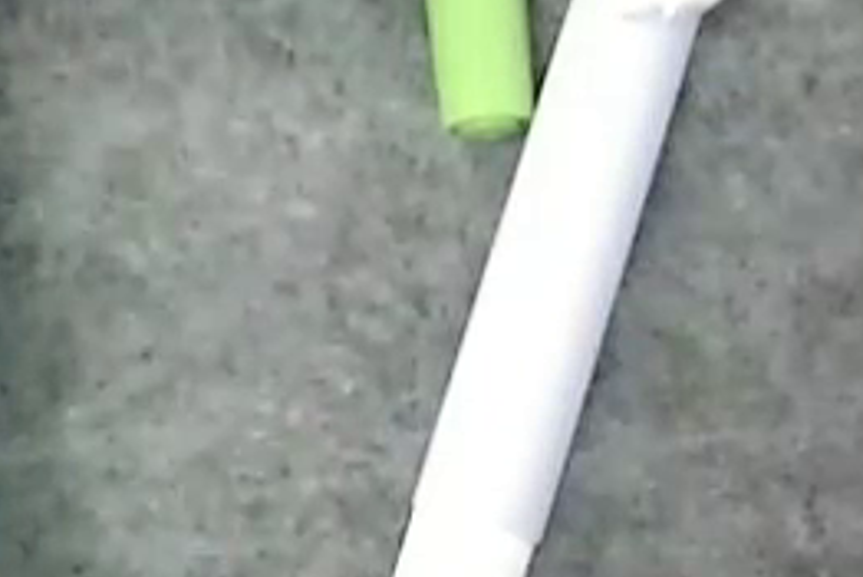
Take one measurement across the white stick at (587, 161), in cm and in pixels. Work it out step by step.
True size ≈ 1.2 cm
Edges: (524, 141), (650, 182)
Size in the image = √((650 - 524)² + (182 - 141)²) = 133 px
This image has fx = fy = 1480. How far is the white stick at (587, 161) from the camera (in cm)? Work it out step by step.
Distance = focal length × true size / size in the image = 1480 × 1.2 / 133 = 13.4 cm
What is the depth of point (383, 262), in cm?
14.1
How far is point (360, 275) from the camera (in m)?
0.140
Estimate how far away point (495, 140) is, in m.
0.143
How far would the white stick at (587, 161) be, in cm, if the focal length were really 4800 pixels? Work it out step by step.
Distance = focal length × true size / size in the image = 4800 × 1.2 / 133 = 43.3 cm
